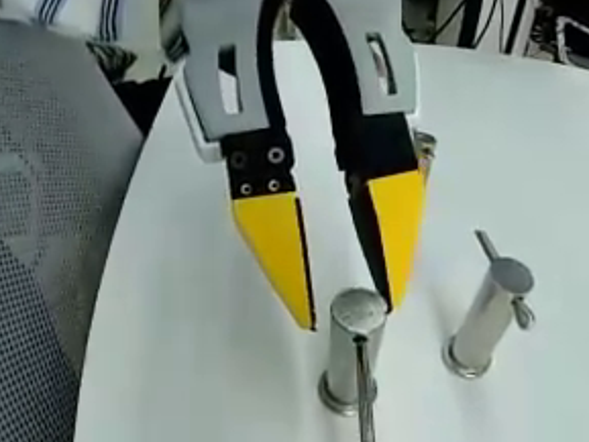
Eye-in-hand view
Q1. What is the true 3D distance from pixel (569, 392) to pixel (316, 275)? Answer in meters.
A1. 0.150 meters.

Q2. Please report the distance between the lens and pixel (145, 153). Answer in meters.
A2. 0.335 meters.

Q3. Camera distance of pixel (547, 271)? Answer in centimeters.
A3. 23.5 centimeters.

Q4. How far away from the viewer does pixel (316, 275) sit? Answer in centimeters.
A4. 23.5 centimeters.

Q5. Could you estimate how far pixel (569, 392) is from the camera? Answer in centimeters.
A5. 17.3 centimeters.

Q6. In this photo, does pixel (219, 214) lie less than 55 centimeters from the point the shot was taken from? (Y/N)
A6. Y.

